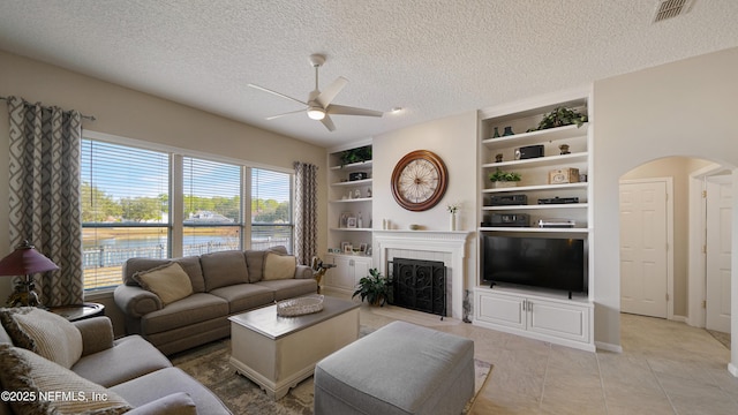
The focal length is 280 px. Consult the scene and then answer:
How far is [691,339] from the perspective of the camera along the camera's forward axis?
3.20m

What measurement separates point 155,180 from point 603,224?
5.27 meters

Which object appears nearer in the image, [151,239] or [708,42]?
[708,42]

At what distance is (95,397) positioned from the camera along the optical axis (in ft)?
3.43

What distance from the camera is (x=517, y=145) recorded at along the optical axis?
3.99 metres

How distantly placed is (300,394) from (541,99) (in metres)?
4.00

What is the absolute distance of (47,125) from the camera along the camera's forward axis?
2.72m

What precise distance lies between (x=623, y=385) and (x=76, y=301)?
5059 mm

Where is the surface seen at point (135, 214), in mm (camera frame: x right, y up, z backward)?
(-2806, -90, -3391)

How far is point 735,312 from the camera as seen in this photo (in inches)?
98.1

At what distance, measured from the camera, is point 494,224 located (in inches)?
148

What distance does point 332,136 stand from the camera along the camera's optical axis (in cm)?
502

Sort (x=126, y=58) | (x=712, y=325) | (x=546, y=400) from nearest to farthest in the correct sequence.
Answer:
(x=546, y=400) < (x=126, y=58) < (x=712, y=325)

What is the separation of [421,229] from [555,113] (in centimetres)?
226

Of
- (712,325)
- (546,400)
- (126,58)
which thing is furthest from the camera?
(712,325)

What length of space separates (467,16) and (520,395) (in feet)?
9.52

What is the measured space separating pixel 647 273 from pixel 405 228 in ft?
11.3

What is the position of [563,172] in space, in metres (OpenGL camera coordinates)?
(2.32, 0.42, -3.38)

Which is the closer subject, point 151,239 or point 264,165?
point 151,239

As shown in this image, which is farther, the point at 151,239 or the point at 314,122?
the point at 314,122

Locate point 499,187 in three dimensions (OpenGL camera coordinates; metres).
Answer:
(1.78, 0.27, -3.85)

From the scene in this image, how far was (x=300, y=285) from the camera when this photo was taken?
12.9 ft

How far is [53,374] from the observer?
3.52ft
